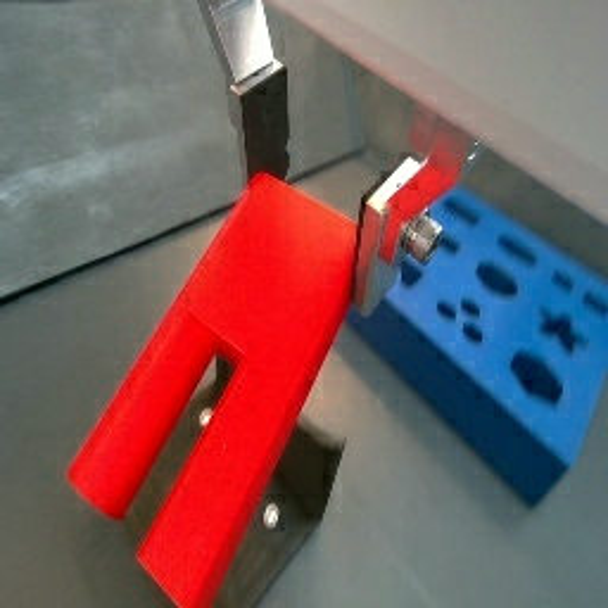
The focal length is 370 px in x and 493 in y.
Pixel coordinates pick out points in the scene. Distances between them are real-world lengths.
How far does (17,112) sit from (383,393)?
0.396 metres

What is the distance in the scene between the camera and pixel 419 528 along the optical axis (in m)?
0.269

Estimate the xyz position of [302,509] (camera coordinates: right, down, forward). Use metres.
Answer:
(0.004, 0.108, 0.258)

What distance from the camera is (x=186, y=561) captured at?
9.4 centimetres

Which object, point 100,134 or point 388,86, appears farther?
point 388,86

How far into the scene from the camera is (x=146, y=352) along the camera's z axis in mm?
117

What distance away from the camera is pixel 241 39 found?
0.129 meters

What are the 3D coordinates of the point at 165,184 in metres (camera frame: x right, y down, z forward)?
(-0.150, -0.103, 0.421)

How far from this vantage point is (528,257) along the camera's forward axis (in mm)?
419

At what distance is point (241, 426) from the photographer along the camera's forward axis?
0.105 m

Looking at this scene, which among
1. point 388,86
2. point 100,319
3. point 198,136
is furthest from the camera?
point 388,86

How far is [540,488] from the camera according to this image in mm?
279

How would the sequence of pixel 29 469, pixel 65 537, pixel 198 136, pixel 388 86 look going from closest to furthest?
pixel 65 537, pixel 29 469, pixel 198 136, pixel 388 86

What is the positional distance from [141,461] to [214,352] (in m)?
0.032

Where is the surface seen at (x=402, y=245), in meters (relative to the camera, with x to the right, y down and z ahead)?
(0.031, -0.013, 0.110)

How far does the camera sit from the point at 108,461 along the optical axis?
4.18 inches

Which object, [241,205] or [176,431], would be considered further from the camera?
[176,431]

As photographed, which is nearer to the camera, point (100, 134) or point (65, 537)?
point (65, 537)

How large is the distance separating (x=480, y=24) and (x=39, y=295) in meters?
0.392

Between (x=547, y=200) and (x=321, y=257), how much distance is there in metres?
0.479

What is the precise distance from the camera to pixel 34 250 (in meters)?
0.343

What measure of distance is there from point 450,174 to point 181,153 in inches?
15.56

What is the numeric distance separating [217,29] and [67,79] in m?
0.341
